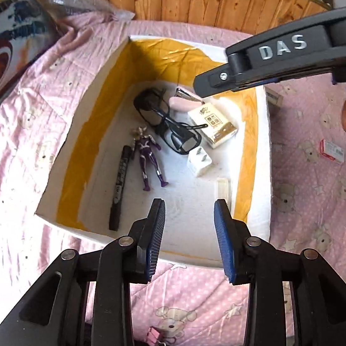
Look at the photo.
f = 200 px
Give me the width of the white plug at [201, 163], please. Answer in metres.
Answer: 0.036m
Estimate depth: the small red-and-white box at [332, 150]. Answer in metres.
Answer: 0.357m
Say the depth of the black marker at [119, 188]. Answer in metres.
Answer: 0.273m
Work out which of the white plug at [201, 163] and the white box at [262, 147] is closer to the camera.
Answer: the white box
